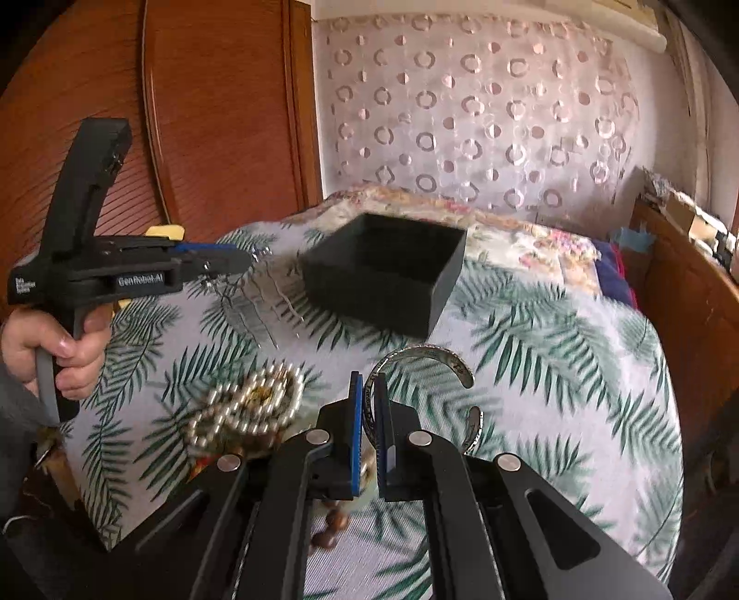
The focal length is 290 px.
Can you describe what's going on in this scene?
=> In what looks like a bedroom, a hand at the left holds a black gripper with thin, silvery strands hanging from its tip, while a second gripper in the foreground holds an open metal cuff. Beads and an open black box sit on a table covered with a leaf-patterned cloth. Behind it are a floral-covered surface, a curtain with a circle pattern and reddish-brown wooden doors.
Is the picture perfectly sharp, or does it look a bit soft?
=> A bit soft and grainy
So which is further, pixel [530, 167] or pixel [471, 308]?
=> pixel [530, 167]
what depth is the leaf-print cloth at [530, 369] at
=> roughly 20.5 centimeters
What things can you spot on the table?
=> There is an open black box, a pile of pearl-like beads, some brown beads, and a leaf-print cloth covering the table.
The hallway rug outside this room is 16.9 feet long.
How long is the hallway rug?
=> The hallway rug is 16.9 feet long.
